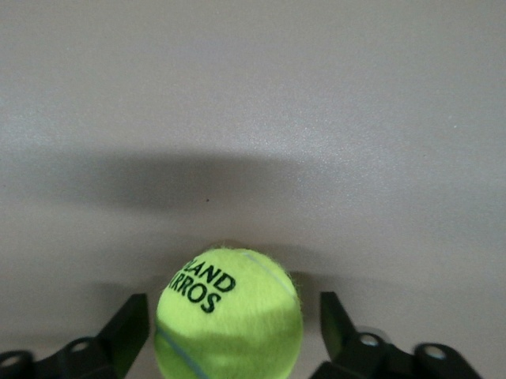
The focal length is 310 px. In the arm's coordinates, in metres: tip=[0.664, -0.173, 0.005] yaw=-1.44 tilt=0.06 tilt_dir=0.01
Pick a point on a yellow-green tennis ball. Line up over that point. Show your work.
Yellow-green tennis ball: pixel (229, 316)
Going straight down, the gripper lands at: (234, 302)
Error right in the picture: about 0.001 m
Error up in the picture: about 0.016 m, after correcting for the viewing angle (in raw pixels, the point is below the landing spot)
Picture right, in the arm's axes = (cos(yaw), sin(yaw)) = (cos(-1.44), sin(-1.44)) = (0.130, -0.991)
Picture up, in the arm's axes = (-sin(yaw), cos(yaw)) = (0.991, 0.130)
Move = error right * picture right + error up * picture up = 0.001 * (0.130, -0.991) + 0.016 * (0.991, 0.130) = (0.016, 0.001) m
Target = tip + move = (0.664, -0.173) + (0.016, 0.001) = (0.680, -0.172) m
Length of the move = sqrt(0.016^2 + 0.001^2) = 0.016 m
Lined up already (within 0.02 m)? 0.016 < 0.02, so yes
